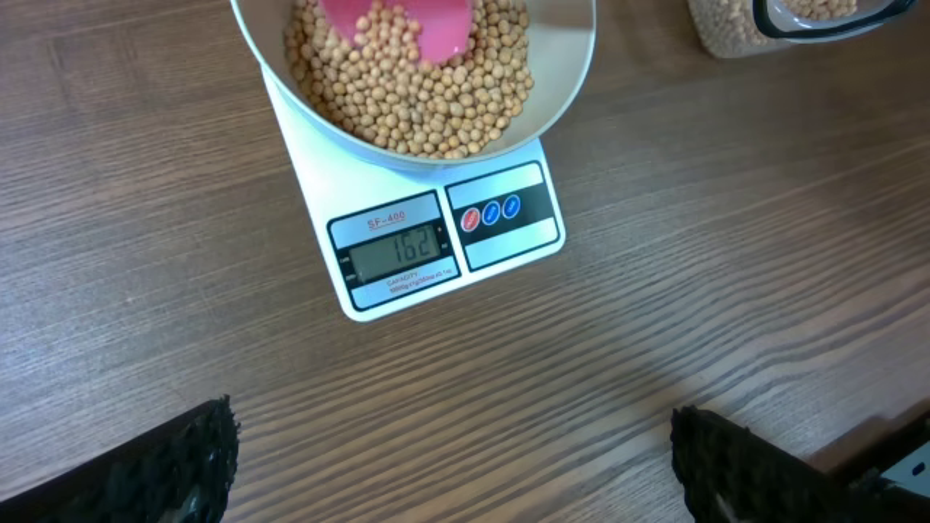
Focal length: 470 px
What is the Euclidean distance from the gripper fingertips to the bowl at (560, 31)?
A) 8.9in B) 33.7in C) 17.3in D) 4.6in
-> A
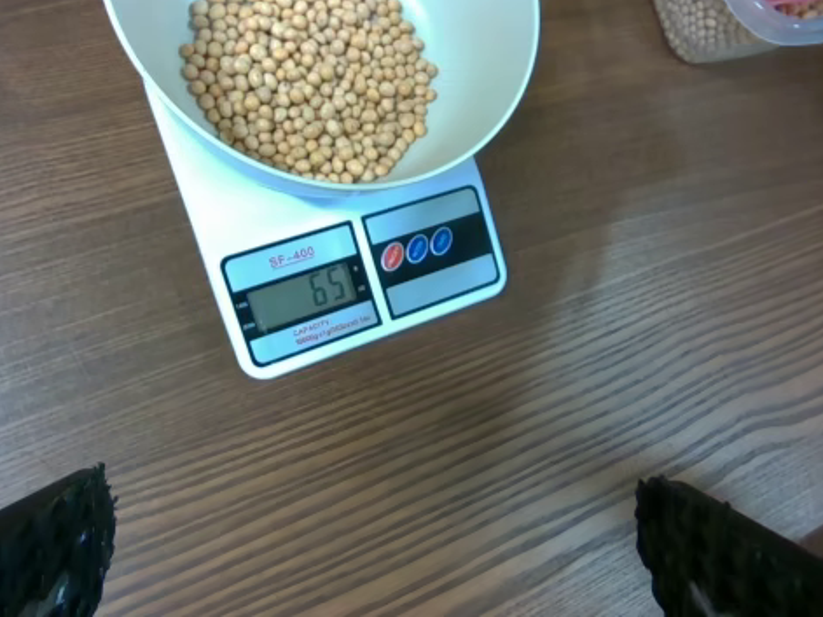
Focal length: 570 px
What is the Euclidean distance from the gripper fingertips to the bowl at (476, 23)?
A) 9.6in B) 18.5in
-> A
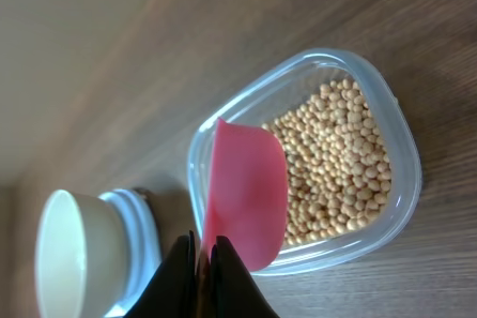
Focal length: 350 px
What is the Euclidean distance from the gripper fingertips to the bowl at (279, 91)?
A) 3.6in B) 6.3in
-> B
